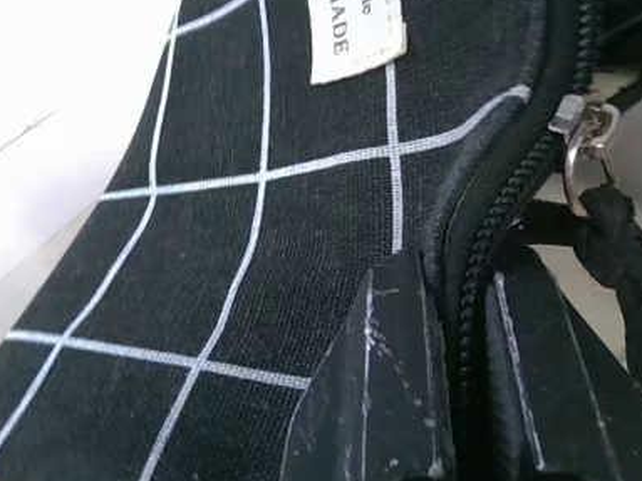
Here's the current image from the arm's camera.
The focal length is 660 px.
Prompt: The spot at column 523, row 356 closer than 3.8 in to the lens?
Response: yes

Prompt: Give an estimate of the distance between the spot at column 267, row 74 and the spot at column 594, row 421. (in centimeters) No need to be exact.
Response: 11

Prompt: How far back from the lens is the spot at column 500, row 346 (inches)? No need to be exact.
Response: 3

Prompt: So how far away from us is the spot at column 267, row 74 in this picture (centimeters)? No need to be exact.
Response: 15

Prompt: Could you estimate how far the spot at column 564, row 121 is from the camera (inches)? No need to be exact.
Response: 3

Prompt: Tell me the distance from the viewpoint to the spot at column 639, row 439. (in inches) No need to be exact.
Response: 2

